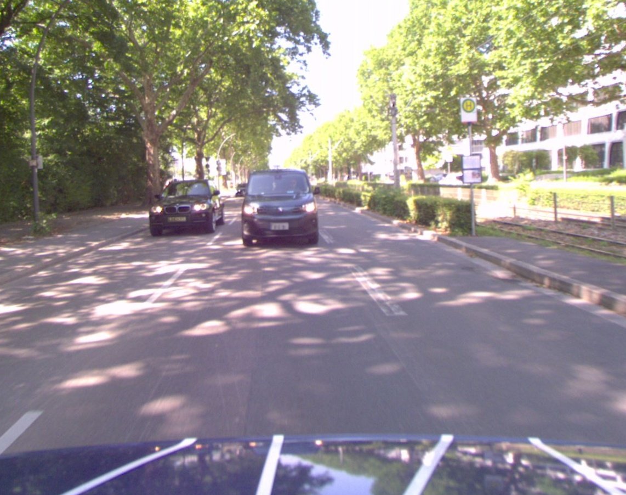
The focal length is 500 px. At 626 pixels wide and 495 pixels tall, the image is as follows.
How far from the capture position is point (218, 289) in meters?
7.88

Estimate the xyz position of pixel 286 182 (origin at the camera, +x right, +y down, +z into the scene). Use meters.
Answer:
(-0.72, -1.68, 12.61)

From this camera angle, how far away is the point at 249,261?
33.8 feet

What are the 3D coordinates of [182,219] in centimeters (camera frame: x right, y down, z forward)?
(-392, -86, 1459)

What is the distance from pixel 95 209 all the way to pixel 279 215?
68.6 ft

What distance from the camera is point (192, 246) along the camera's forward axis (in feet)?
43.1

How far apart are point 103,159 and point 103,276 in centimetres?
2457

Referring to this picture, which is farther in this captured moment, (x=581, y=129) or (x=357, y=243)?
(x=581, y=129)

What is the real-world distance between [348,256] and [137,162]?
29.6 metres

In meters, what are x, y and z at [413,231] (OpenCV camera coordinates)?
(2.80, -0.50, 14.50)

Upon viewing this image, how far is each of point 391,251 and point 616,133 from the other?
6192 centimetres

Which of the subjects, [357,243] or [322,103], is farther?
[322,103]

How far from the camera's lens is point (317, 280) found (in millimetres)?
8212

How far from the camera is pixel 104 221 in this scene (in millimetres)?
20652

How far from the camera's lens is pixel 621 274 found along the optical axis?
26.1 feet

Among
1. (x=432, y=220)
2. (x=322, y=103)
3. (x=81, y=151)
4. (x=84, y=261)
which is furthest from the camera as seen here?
(x=322, y=103)

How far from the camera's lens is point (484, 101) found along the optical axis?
174 ft

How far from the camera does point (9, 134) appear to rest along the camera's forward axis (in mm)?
16444

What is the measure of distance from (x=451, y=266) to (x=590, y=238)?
509 centimetres

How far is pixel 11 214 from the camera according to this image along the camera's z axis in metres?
19.6

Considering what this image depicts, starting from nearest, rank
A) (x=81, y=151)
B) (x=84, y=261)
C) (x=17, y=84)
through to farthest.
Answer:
1. (x=84, y=261)
2. (x=17, y=84)
3. (x=81, y=151)

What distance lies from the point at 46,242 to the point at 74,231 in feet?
9.67

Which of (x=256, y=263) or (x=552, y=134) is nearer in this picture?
(x=256, y=263)
